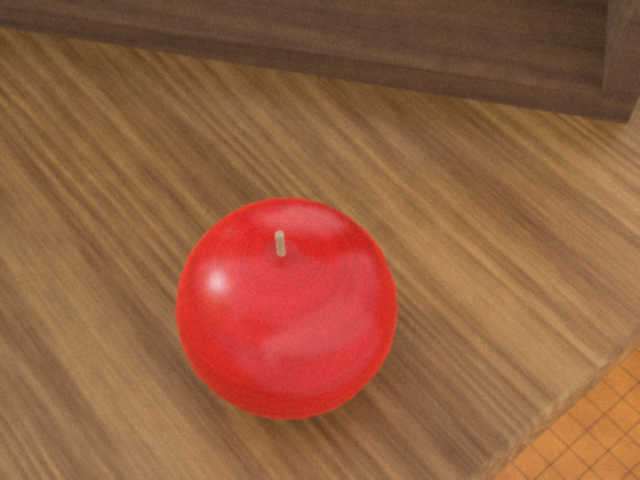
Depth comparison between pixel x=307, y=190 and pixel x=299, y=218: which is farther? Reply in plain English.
That would be pixel x=307, y=190.
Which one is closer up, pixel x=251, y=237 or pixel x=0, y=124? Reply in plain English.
Pixel x=251, y=237 is closer.
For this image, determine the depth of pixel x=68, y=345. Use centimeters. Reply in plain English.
About 31.3 cm.
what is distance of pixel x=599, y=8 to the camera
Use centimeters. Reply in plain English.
Around 38.4 cm.
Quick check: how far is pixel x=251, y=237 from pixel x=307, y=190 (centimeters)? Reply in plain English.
Around 9.4 cm, point to point.
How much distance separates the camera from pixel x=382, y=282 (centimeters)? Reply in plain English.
Pixel x=382, y=282 sits about 26.4 cm away.
